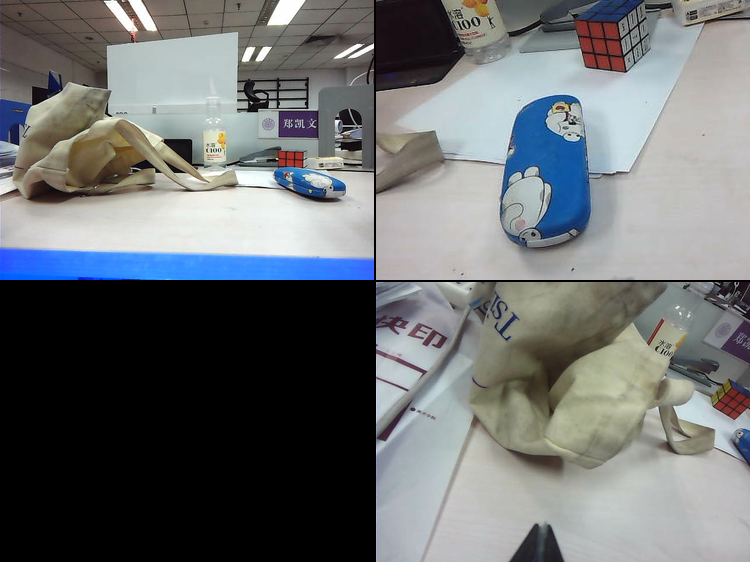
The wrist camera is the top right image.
Prompt: what depth is the spot at [414, 250] at
Options: 0.08 m | 0.29 m | 0.15 m
Response: 0.29 m

Prompt: From this vantage point, how far off is the spot at [738, 91]?
Options: 0.10 m | 0.34 m | 0.05 m | 0.19 m
Response: 0.34 m

Prompt: Give me the depth of the spot at [532, 205].
Options: 0.25 m | 0.12 m
Response: 0.25 m

Prompt: Quick one: depth of the spot at [440, 175]?
Options: 0.36 m | 0.72 m | 1.46 m | 0.18 m
Response: 0.36 m

Prompt: Quick check: how far is the spot at [473, 78] from the spot at [725, 236]?
Options: 0.23 m | 0.39 m | 0.14 m
Response: 0.39 m

Prompt: From where this photo was taken, how far away is the spot at [473, 18]?
Options: 0.24 m | 0.51 m
Response: 0.51 m

Prompt: From where this photo was taken, how far away is the spot at [473, 78]?
Options: 0.20 m | 0.52 m | 0.32 m
Response: 0.52 m

